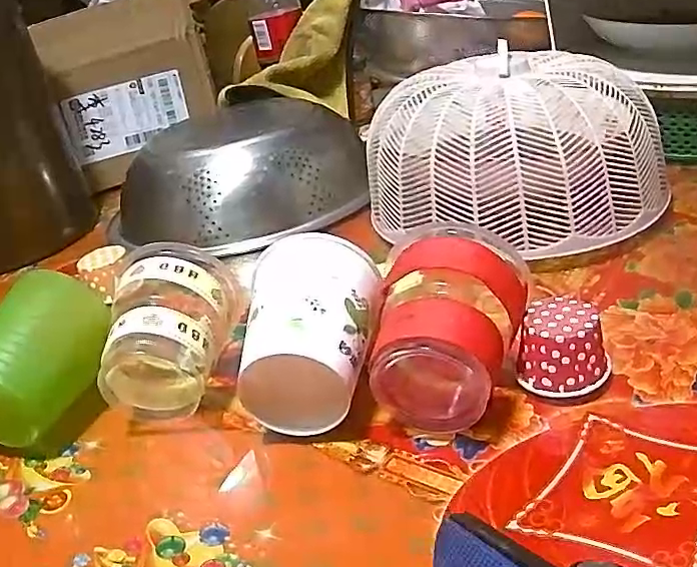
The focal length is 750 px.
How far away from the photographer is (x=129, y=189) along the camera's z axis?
586mm

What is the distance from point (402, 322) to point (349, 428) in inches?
2.47

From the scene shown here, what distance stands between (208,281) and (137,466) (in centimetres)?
9.7

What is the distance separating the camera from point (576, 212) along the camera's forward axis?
419 millimetres

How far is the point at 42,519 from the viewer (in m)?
0.306

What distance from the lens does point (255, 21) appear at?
28.41 inches

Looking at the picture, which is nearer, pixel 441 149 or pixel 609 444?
pixel 609 444

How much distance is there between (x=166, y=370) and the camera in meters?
0.342

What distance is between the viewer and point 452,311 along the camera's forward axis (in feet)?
0.982

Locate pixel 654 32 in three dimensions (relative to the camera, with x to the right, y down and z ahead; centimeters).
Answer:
(25.6, -20.3, 55.0)

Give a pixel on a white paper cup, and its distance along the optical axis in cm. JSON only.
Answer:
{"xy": [308, 333], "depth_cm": 31.0}

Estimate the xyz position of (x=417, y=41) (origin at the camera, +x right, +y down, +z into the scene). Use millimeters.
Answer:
(74, -236, 707)

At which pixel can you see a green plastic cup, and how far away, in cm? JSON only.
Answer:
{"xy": [29, 360], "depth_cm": 33.8}

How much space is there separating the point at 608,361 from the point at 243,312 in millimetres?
219

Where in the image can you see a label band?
(164, 330)

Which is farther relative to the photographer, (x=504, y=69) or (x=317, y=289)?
(x=504, y=69)

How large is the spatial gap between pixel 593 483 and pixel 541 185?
0.629 feet

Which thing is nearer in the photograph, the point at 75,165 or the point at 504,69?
the point at 504,69

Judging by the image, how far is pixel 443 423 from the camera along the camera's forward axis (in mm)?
313

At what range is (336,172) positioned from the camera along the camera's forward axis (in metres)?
0.563
